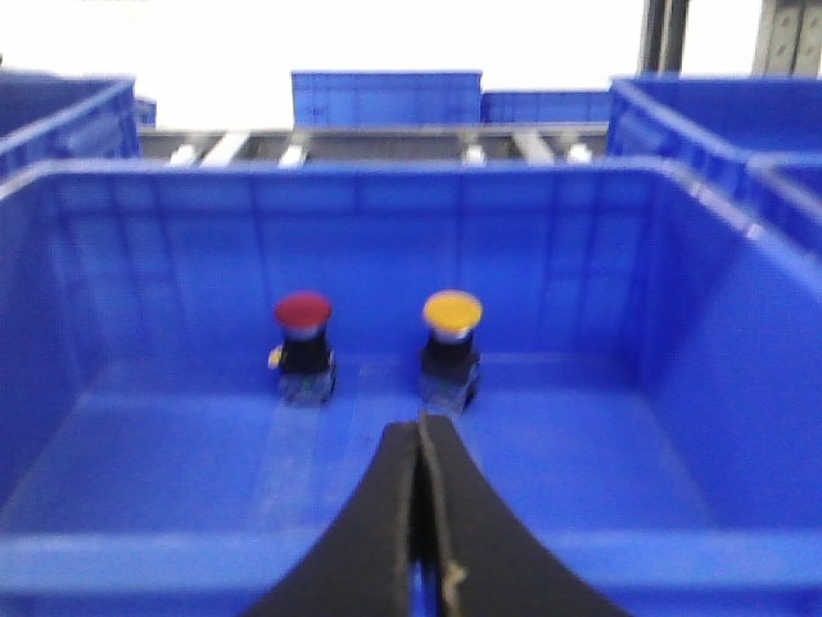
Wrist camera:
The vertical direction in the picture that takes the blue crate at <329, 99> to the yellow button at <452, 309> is down.
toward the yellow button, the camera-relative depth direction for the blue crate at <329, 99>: closer
